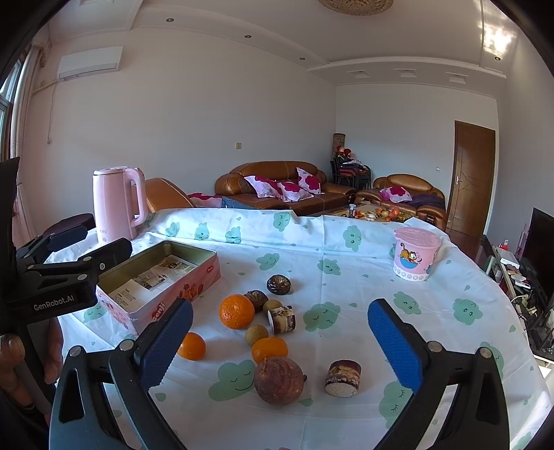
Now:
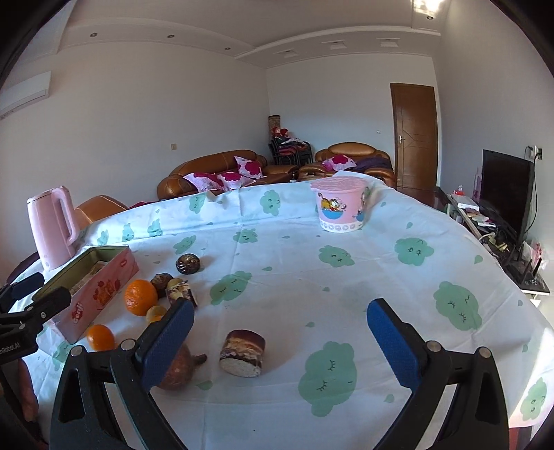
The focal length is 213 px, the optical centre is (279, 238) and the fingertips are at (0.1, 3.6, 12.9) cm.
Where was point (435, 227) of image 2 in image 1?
[486, 294]
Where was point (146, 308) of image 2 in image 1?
[244, 324]
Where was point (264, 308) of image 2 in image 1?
[353, 341]
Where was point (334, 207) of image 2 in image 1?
[412, 259]
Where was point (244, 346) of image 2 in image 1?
[352, 374]
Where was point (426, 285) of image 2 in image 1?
[471, 342]
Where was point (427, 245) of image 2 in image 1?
[478, 309]
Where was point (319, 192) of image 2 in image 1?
[402, 242]
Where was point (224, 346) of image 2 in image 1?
[334, 372]
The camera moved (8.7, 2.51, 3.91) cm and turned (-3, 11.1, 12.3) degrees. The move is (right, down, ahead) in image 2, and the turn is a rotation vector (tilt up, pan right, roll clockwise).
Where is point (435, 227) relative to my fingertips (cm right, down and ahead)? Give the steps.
Match in image 1: (486, 294)
Lens distortion: too large to triangulate
Estimated depth: about 23.7 cm
Right of the camera: about 21.5 cm
Down from the camera: about -1.5 cm
From the fingertips = (right, down, depth) - fingertips = (21.5, -1.5, 23.7) - (0.1, 3.6, 12.9) = (21.4, -5.1, 10.8) cm
Between the fingers? no
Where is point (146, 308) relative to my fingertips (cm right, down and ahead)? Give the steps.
Match in image 1: (244, 324)
Lens distortion: too large to triangulate
Estimated depth: about 20.5 cm
Right of the camera: about -15.7 cm
Down from the camera: about 8.3 cm
From the fingertips = (right, down, depth) - fingertips = (-15.7, 8.3, 20.5) - (0.1, 3.6, 12.9) = (-15.8, 4.7, 7.6) cm
Between the fingers? no
